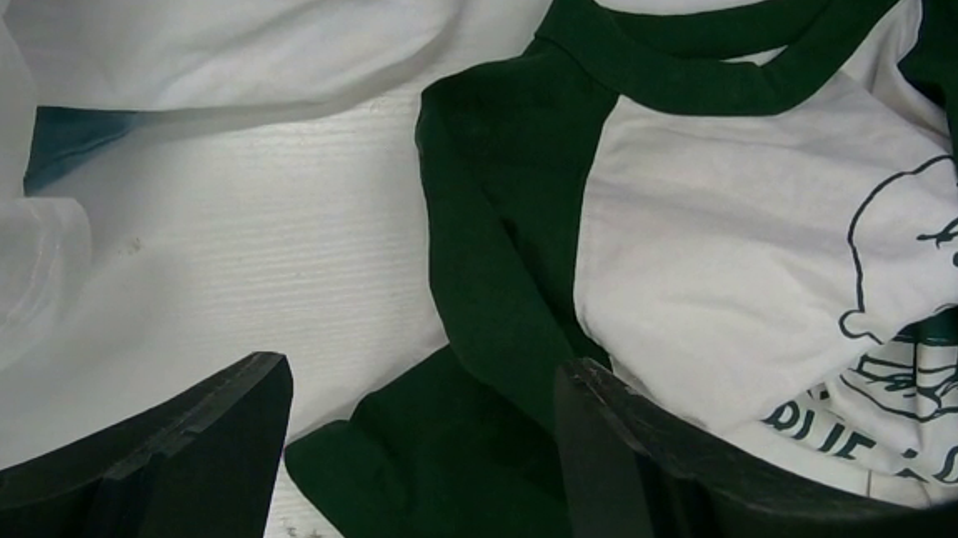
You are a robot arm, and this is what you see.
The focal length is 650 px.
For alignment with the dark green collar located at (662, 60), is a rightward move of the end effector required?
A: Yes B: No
A
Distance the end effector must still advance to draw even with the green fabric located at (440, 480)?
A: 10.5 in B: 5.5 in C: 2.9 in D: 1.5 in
D
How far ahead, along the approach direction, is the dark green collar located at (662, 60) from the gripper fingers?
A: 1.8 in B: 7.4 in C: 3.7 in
B
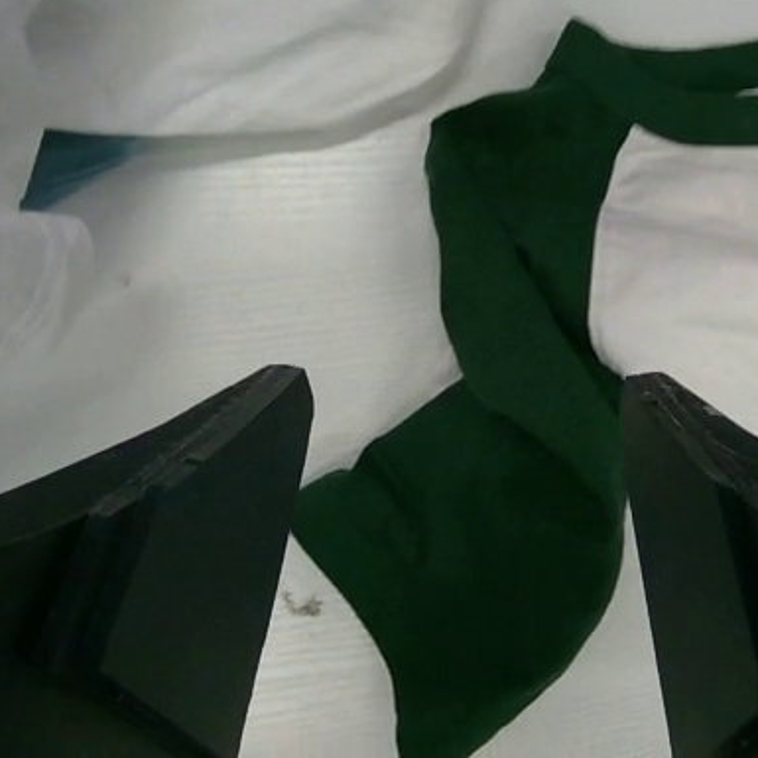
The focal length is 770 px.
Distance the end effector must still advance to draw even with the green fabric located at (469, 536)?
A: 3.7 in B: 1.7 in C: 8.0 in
B
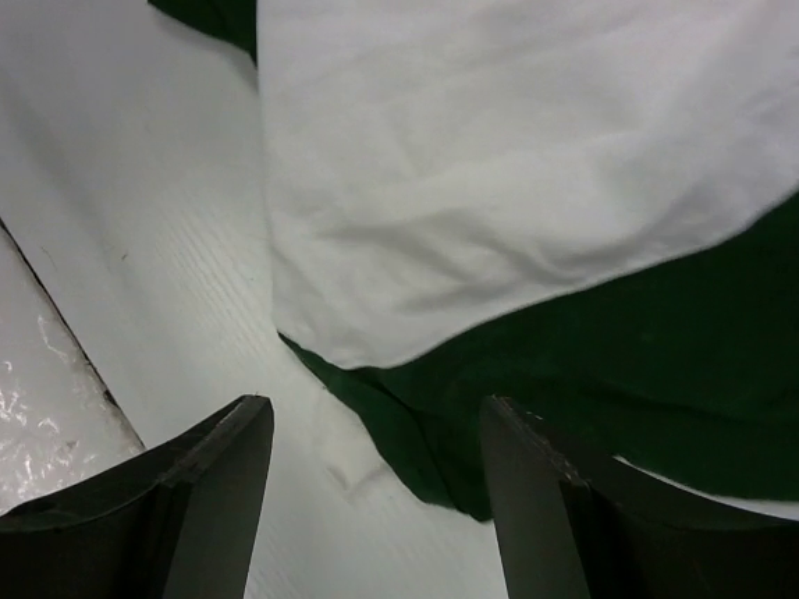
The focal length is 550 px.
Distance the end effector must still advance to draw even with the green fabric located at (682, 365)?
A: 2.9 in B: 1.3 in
B
